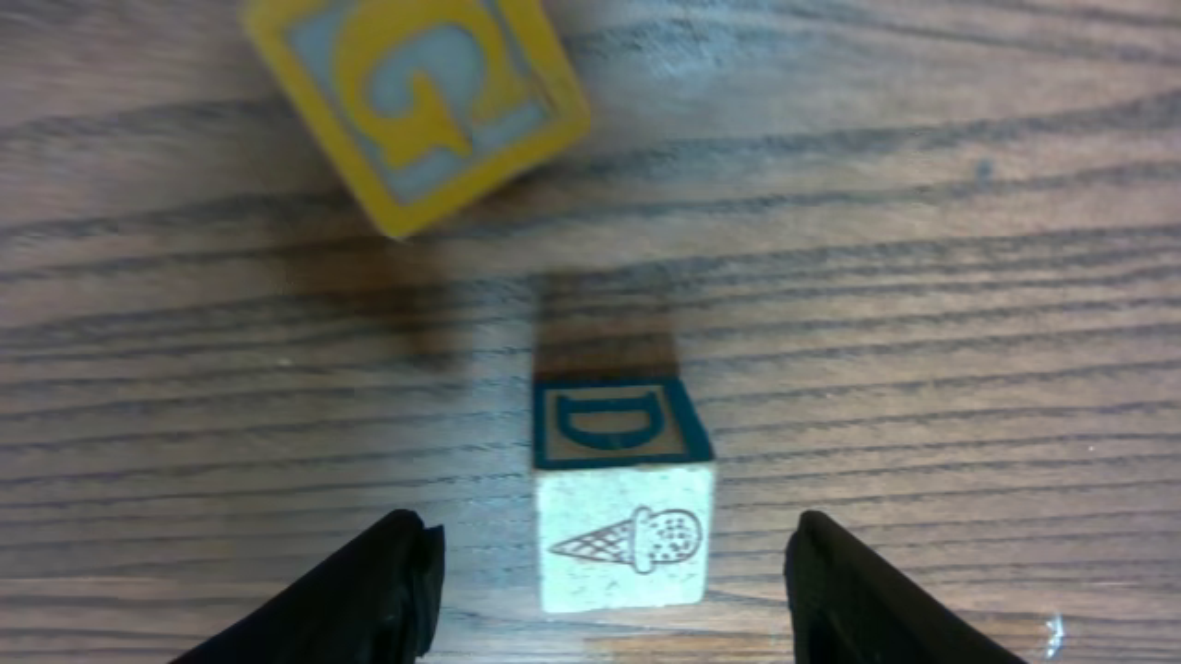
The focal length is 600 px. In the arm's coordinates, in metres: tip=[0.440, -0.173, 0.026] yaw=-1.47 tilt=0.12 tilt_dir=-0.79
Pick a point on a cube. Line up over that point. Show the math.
Cube: at (620, 441)
Going straight down, the gripper lands at: (586, 539)
Offset right in the picture ≈ 0.005 m
Offset up in the picture ≈ 0.014 m
Picture right, in the arm's axes = (cos(yaw), sin(yaw)) = (cos(-1.47), sin(-1.47)) = (0.101, -0.995)
Picture up, in the arm's axes = (-sin(yaw), cos(yaw)) = (0.995, 0.101)
Move = offset right * picture right + offset up * picture up = 0.005 * (0.101, -0.995) + 0.014 * (0.995, 0.101) = (0.014, -0.004) m
New position = tip + move = (0.440, -0.173) + (0.014, -0.004) = (0.454, -0.177) m
Length of the move = sqrt(0.014^2 + (-0.004)^2) = 0.015 m
Lined up to begin with (within 0.02 m)? 0.015 < 0.02, so yes
